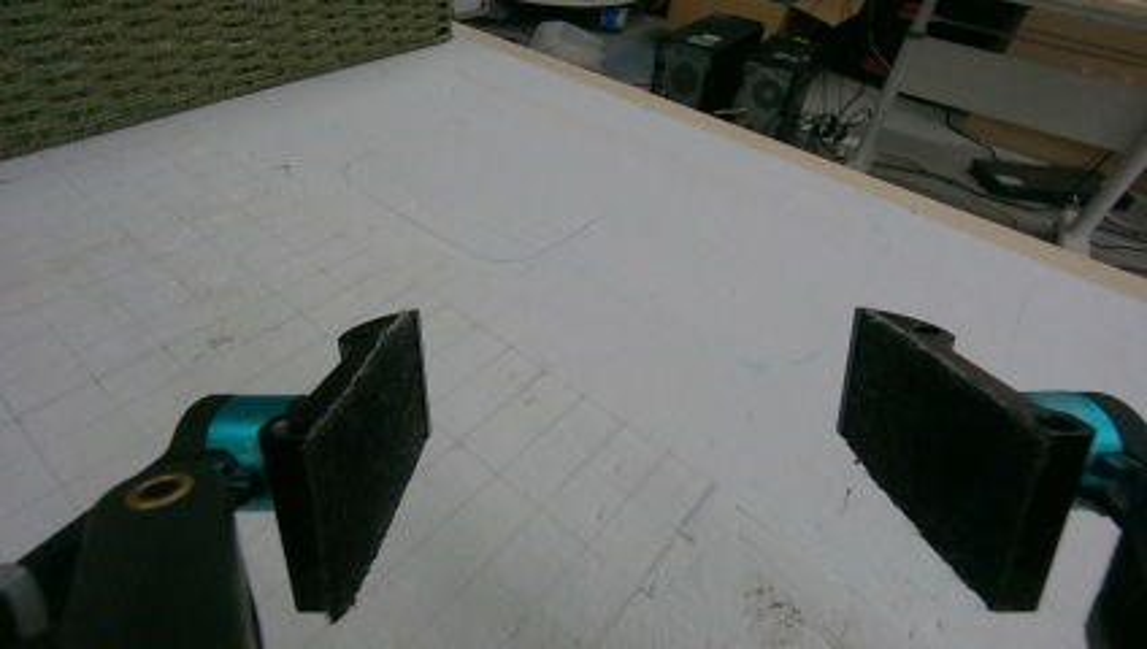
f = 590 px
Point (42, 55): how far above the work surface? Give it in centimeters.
roughly 4.6 centimetres

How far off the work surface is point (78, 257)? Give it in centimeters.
roughly 0.0 centimetres

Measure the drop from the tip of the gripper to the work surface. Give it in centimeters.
roughly 9.5 centimetres

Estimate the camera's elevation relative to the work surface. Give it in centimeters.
roughly 17.4 centimetres

